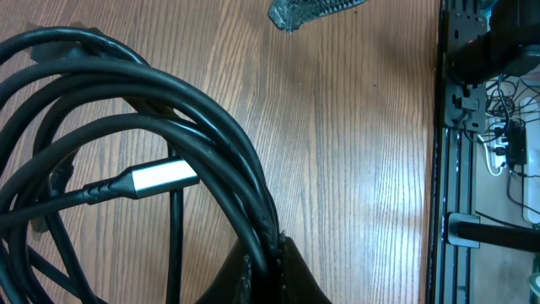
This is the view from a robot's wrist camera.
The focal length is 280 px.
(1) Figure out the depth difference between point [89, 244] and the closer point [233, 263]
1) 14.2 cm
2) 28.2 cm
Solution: 2) 28.2 cm
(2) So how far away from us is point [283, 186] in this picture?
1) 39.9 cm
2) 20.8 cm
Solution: 1) 39.9 cm
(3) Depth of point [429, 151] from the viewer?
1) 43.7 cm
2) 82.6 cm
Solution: 1) 43.7 cm
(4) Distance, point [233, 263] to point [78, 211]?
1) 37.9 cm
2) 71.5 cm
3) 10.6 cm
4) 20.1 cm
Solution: 1) 37.9 cm
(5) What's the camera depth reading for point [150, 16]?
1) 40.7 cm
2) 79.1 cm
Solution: 1) 40.7 cm
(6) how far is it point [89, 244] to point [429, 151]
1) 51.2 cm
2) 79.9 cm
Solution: 1) 51.2 cm
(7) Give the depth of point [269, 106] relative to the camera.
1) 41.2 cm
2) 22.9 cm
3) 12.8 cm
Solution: 1) 41.2 cm
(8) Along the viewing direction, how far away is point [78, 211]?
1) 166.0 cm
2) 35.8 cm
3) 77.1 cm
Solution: 2) 35.8 cm
